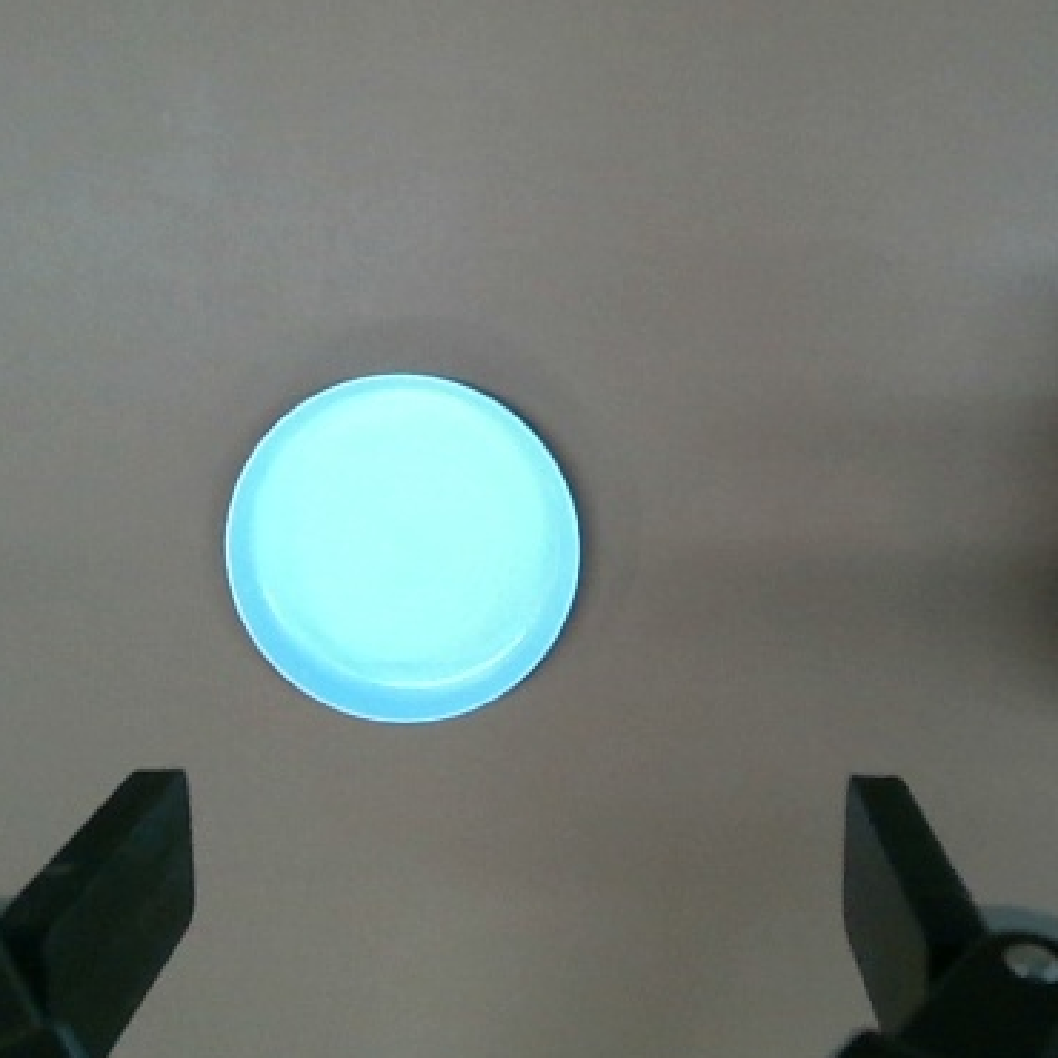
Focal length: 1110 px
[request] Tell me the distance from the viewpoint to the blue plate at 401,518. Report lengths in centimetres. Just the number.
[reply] 59.5
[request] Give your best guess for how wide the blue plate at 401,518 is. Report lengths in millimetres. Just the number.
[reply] 187
